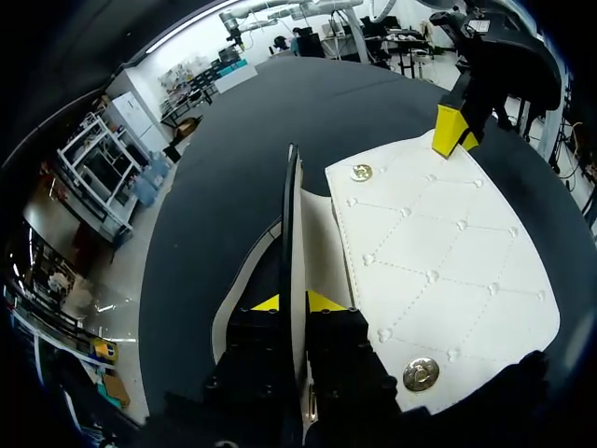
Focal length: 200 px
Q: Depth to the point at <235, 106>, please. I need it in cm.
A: 63.6
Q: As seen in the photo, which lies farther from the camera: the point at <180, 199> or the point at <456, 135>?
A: point at <180, 199>
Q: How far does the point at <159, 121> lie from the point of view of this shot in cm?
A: 370.3
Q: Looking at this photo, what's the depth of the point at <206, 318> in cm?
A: 17.7
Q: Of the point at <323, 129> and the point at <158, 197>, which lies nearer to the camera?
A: point at <323, 129>
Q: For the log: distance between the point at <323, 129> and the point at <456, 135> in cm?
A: 22.9
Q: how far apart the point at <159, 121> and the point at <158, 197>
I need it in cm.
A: 283.1
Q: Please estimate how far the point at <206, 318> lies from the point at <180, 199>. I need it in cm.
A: 26.6
